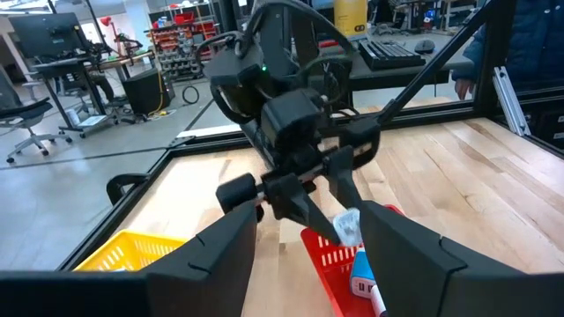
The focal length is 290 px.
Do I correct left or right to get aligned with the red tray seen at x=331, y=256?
right
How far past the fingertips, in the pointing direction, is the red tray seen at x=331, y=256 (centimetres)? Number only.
15.9
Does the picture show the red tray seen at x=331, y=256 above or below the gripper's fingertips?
below
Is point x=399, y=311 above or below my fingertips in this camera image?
below
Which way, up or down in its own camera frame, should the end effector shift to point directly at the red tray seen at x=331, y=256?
down
